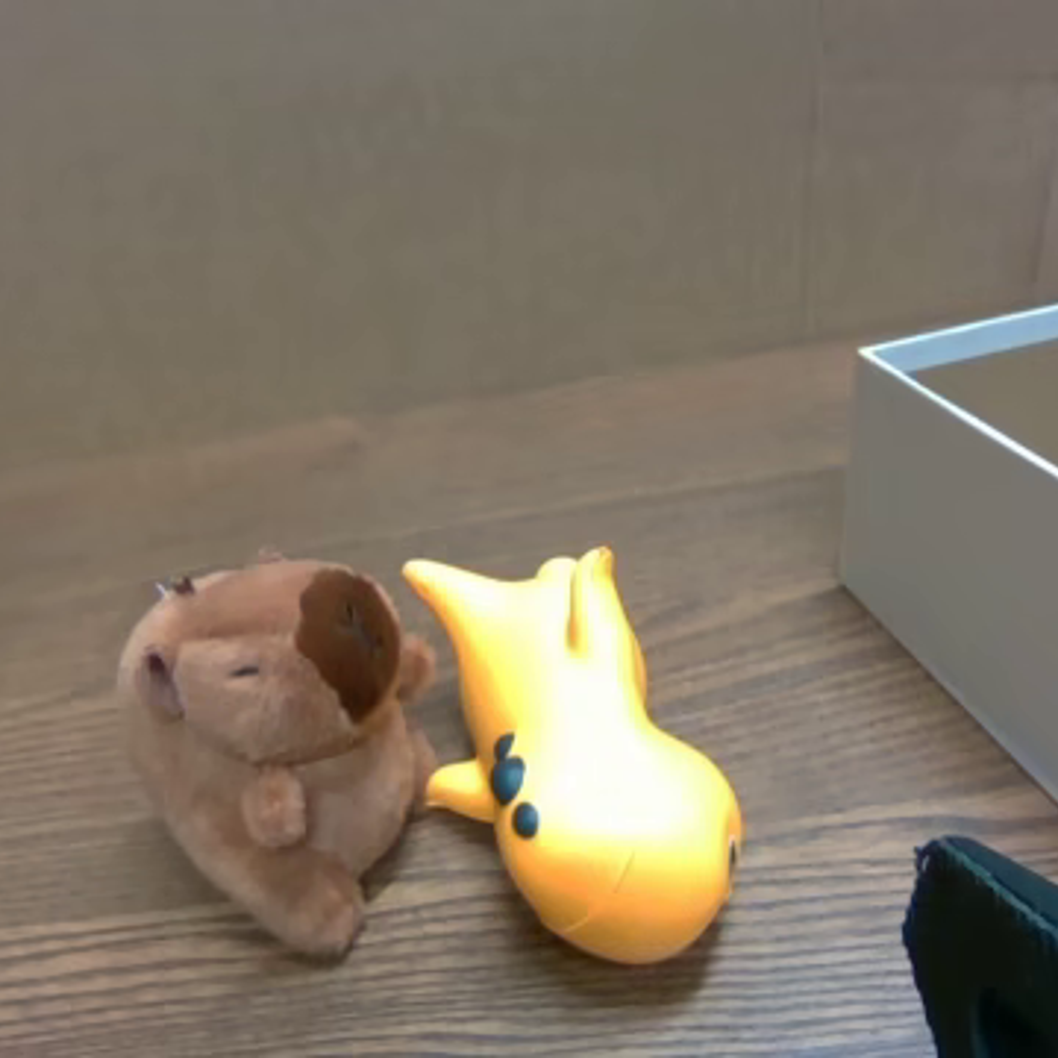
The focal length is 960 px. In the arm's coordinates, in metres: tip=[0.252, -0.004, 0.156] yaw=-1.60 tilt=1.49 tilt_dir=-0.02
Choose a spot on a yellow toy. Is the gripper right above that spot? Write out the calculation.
Yellow toy: pixel (601, 794)
Where the gripper would land: below the image
Error right in the image ~ 0.023 m
Error up in the image ~ 0.107 m
Image right, in the arm's axes = (cos(yaw), sin(yaw)) = (cos(-1.60), sin(-1.60)) = (-0.029, -1.000)
Image up, in the arm's axes = (-sin(yaw), cos(yaw)) = (1.000, -0.029)
Move = error right * image right + error up * image up = 0.023 * (-0.029, -1.000) + 0.107 * (1.000, -0.029) = (0.106, -0.026) m
Goal = tip + move = (0.252, -0.004) + (0.106, -0.026) = (0.358, -0.030) m
Length of the move = sqrt(0.106**2 + (-0.026)**2) = 0.109 m
Lined up (within 0.02 m)? 0.109 >= 0.02, so no
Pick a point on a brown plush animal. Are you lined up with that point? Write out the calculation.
Brown plush animal: pixel (274, 665)
Where the gripper would land: below the image
Error right in the image ~ -0.056 m
Error up in the image ~ 0.129 m
Image right, in the arm's axes = (cos(yaw), sin(yaw)) = (cos(-1.60), sin(-1.60)) = (-0.029, -1.000)
Image up, in the arm's axes = (-sin(yaw), cos(yaw)) = (1.000, -0.029)
Move = error right * image right + error up * image up = -0.056 * (-0.029, -1.000) + 0.129 * (1.000, -0.029) = (0.131, 0.052) m
Goal = tip + move = (0.252, -0.004) + (0.131, 0.052) = (0.383, 0.048) m
Length of the move = sqrt(0.131**2 + 0.052**2) = 0.141 m
Lined up (within 0.02 m)? 0.141 >= 0.02, so no
